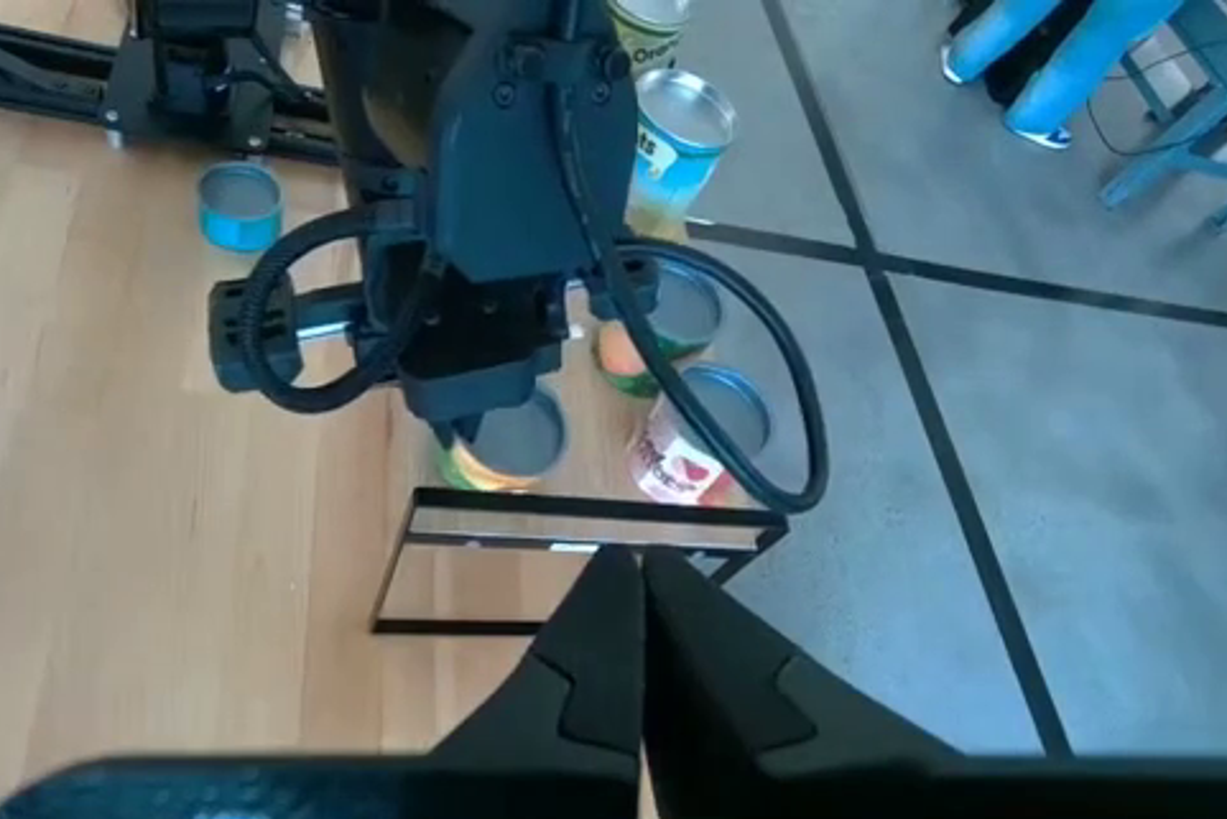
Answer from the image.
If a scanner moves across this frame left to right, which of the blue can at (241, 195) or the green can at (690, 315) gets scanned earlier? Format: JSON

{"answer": "the blue can"}

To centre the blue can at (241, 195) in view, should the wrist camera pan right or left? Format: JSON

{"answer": "left"}

